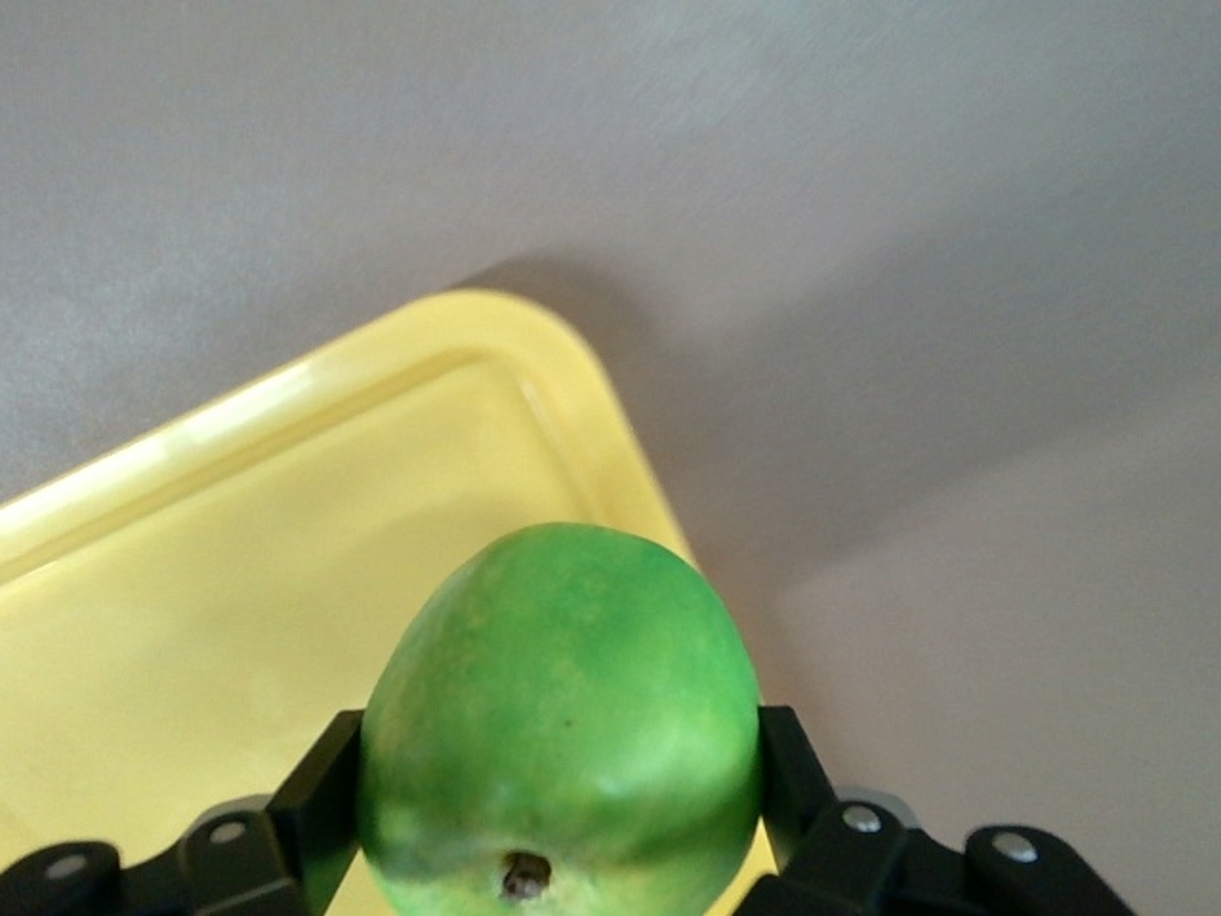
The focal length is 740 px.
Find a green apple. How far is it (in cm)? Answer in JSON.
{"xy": [561, 729], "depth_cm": 11.8}
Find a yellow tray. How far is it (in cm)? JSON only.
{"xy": [214, 590], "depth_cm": 24.1}
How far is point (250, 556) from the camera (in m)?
0.24
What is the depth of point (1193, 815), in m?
0.30
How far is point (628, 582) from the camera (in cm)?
14.1
